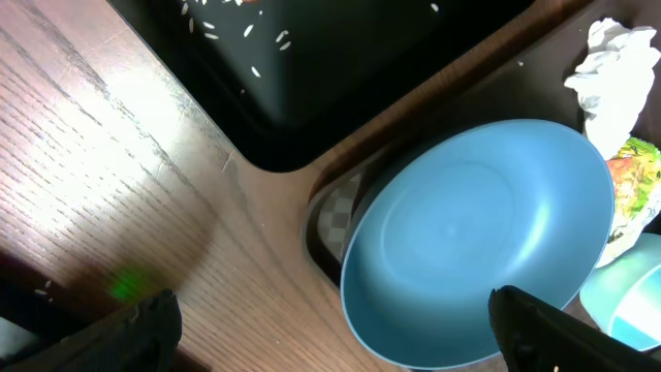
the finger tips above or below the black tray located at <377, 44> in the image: below
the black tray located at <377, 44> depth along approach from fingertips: 14.7 cm
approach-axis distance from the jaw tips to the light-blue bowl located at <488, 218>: 16.1 cm
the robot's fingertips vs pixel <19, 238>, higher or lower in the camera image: lower
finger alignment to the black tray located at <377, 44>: right by 2.7 cm, then up by 6.1 cm
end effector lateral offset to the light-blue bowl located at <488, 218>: right by 12.5 cm
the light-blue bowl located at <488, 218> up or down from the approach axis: down
